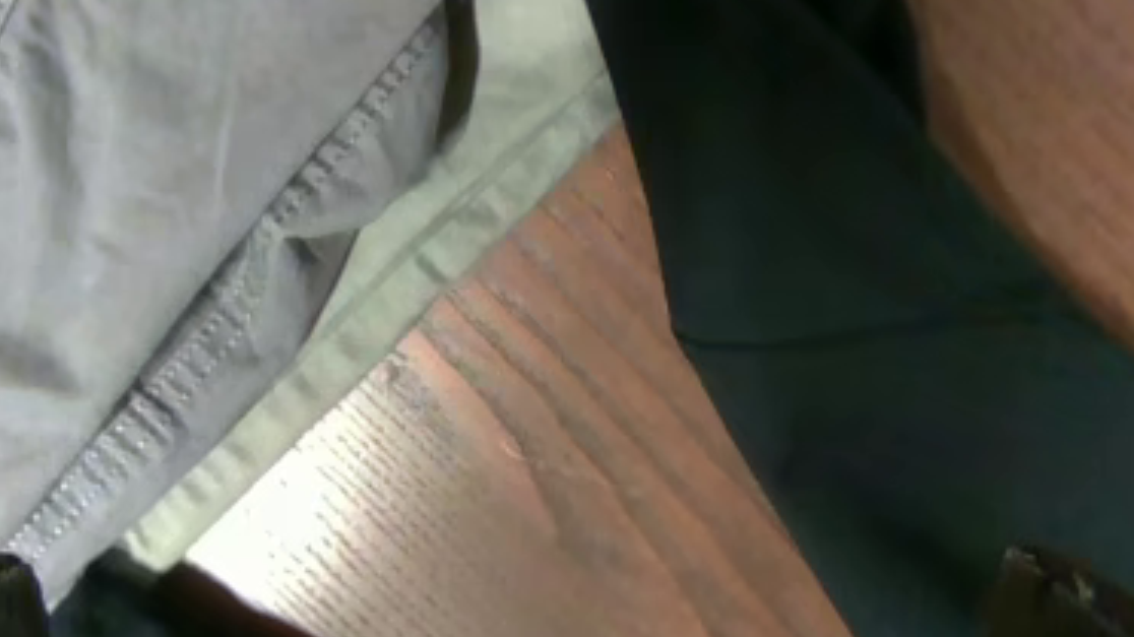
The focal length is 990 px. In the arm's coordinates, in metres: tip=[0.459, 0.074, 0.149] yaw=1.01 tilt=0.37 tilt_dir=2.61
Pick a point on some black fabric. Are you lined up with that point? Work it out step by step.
Black fabric: at (955, 431)
Going straight down, the gripper lands at: (515, 332)
Gap right in the picture ≈ 0.111 m
Gap up in the picture ≈ -0.022 m
Picture right, in the arm's axes = (cos(yaw), sin(yaw)) = (cos(1.01), sin(1.01)) = (0.532, 0.847)
Picture up, in the arm's axes = (-sin(yaw), cos(yaw)) = (-0.847, 0.532)
Move = gap right × picture right + gap up × picture up = 0.111 × (0.532, 0.847) + (-0.022) × (-0.847, 0.532) = (0.078, 0.082) m
Target = tip + move = (0.459, 0.074) + (0.078, 0.082) = (0.537, 0.156) m
Length of the move = √(0.078² + 0.082²) = 0.113 m
Lined up (within 0.02 m)? 0.113 ≥ 0.02, so no
